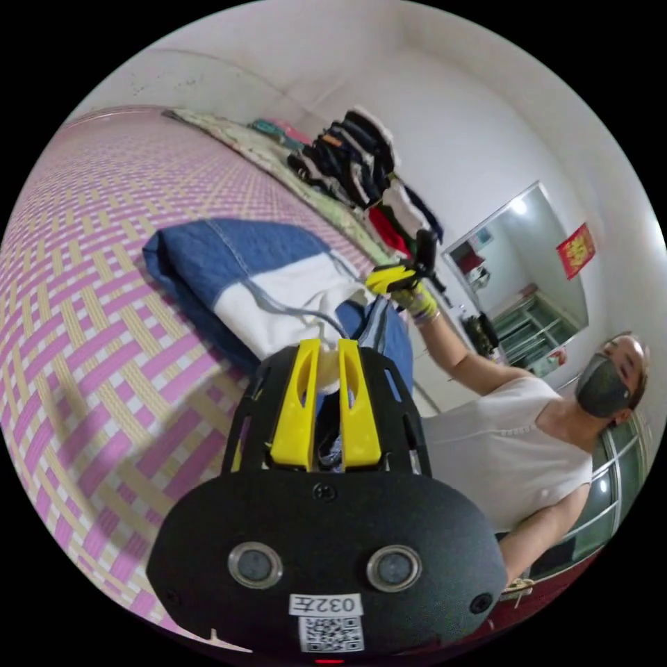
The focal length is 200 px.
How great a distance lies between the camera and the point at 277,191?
23.44 inches

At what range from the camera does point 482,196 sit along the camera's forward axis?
1.36 metres

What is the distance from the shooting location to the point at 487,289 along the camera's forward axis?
148.21 inches

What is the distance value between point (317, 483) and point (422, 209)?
0.95 meters

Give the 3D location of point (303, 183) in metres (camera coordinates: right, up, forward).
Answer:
(-0.153, 0.715, 0.717)

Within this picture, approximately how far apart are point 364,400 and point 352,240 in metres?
0.78

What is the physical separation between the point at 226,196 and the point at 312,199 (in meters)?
0.46

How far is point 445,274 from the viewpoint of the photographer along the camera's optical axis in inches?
75.31

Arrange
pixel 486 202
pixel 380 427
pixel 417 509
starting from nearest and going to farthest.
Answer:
pixel 417 509 → pixel 380 427 → pixel 486 202

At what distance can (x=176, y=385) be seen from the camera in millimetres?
136

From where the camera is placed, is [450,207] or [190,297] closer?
[190,297]

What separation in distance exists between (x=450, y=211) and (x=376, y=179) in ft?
4.04

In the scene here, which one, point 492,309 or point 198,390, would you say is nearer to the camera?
point 198,390

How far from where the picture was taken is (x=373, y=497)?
44mm

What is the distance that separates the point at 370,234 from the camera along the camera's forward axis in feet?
2.61

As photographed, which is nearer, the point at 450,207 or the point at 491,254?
the point at 450,207

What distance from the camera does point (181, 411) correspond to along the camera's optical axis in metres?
0.13

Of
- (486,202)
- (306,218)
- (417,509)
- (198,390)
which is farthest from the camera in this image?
(486,202)

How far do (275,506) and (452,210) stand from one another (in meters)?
2.41

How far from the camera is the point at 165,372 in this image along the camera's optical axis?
0.14m

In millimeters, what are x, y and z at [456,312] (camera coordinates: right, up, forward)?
(1355, 320, 1955)

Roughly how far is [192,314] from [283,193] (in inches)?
27.59

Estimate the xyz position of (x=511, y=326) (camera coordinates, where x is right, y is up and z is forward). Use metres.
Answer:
(4.051, 0.321, 3.464)
